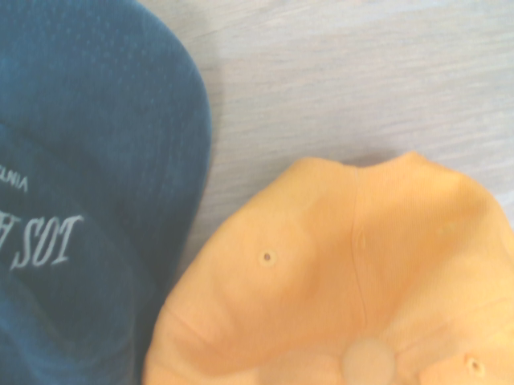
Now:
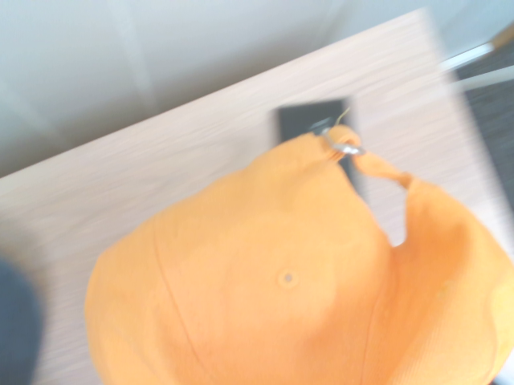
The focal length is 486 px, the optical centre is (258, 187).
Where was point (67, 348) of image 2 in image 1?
[233, 195]
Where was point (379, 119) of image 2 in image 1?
out of view
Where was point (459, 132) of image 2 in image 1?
out of view
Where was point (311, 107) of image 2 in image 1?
out of view
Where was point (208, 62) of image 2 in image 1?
out of view
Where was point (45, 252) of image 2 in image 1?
[219, 48]
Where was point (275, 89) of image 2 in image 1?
out of view
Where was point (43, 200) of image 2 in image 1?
out of view
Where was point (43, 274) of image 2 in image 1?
[213, 81]
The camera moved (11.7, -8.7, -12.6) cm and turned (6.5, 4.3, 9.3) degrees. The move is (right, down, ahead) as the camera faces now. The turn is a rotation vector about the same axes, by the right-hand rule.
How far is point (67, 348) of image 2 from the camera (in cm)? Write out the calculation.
Same point in image 1: (233, 195)
Lens distortion: small
Corrected for the turn = (233, 195) rotated by (-6.5, -4.3, -9.3) degrees = (202, 258)
Parallax in x = 202 - 67 = 135 px
Pixels from centre = 202 - 258 = -56 px
Depth = (focal length * move right - pixels from centre * move ahead) / parallax = (486 * 11.7 - (-56) * (-12.6)) / 135 = (5686.2 - 705.6) / 135 = 4980.6 / 135 = 36.9 cm
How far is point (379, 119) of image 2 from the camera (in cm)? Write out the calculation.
Same point in image 1: out of view, so can't triangulate
Depth by eye ~ 42.2 cm
